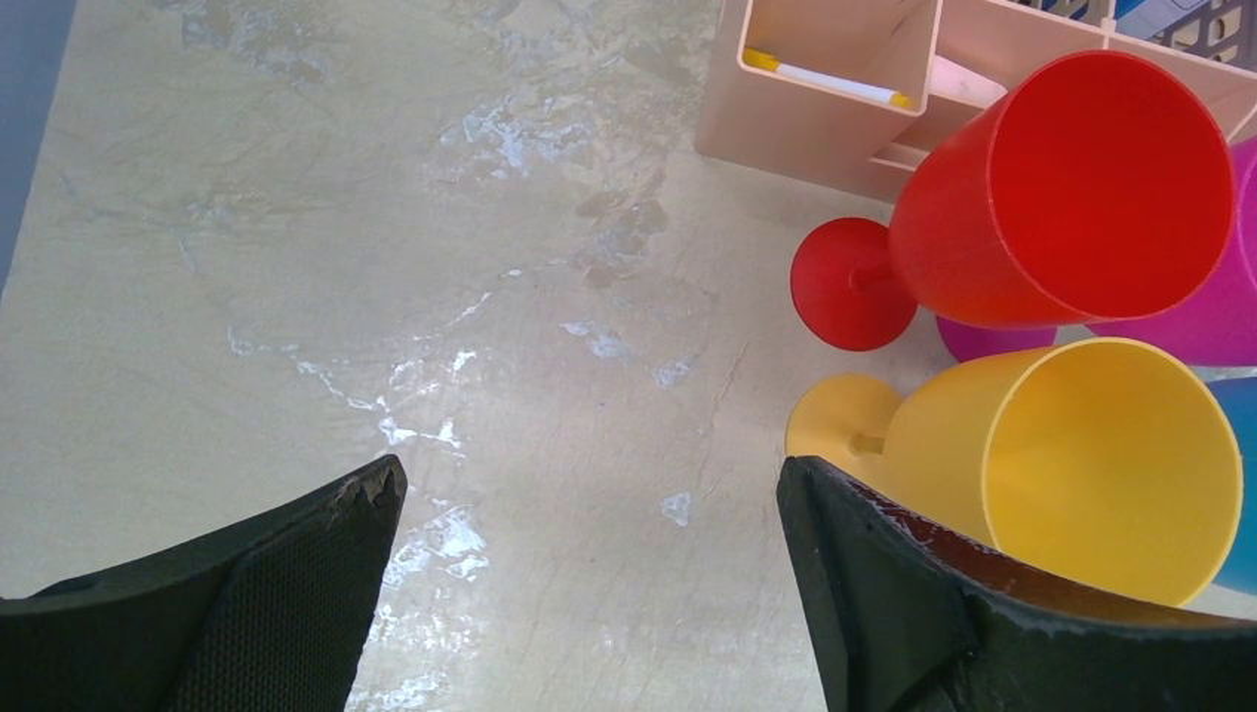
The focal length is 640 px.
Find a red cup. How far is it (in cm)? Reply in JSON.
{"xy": [1066, 206], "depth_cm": 23.3}
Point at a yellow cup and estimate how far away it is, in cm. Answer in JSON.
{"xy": [1059, 448], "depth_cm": 23.9}
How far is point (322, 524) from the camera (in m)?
0.108
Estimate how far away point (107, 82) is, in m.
0.315
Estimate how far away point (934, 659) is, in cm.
8.5
